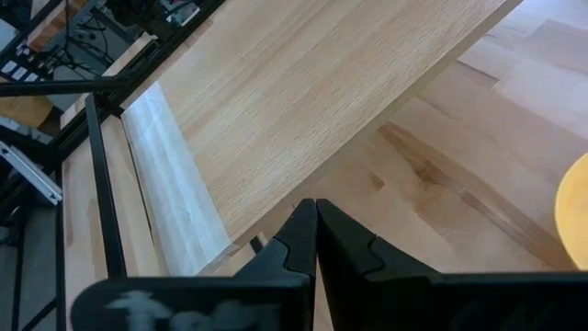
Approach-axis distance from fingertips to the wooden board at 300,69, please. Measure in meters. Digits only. 0.11
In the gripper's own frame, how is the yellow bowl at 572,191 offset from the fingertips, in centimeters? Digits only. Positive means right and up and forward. (+17, -3, +8)
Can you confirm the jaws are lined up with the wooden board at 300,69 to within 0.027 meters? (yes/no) No.
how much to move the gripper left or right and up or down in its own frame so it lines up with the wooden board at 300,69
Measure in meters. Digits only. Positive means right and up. (-0.01, +0.05)
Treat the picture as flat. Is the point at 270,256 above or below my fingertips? Below.
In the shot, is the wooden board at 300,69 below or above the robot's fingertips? Above.
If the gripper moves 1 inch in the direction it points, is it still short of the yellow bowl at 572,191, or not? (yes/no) Yes.
